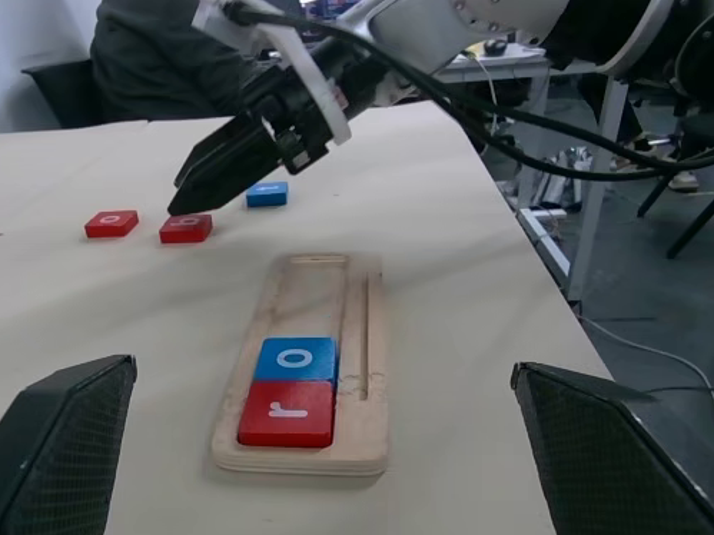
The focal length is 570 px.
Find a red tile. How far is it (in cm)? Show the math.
Pixel: (286, 412)
Endpoints: (242, 415), (334, 415)
Apparent size = 334 - 242 = 92 px
Actual size ≈ 3.0 cm
Depth = focal length · actual size / apparent size = 570 · 3.0 / 92 = 18.6 cm
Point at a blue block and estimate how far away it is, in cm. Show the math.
Pixel: (286, 358)
Endpoints: (259, 357), (336, 361)
Apparent size = √((336 - 259)² + (361 - 357)²) = 77 px
Actual size ≈ 2.9 cm
Depth = focal length · actual size / apparent size = 570 · 2.9 / 77 = 21.5 cm
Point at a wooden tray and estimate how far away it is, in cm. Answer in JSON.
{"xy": [318, 293], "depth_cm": 26.8}
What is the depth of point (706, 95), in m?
0.260
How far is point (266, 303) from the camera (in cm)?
26.4
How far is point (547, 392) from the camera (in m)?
0.090
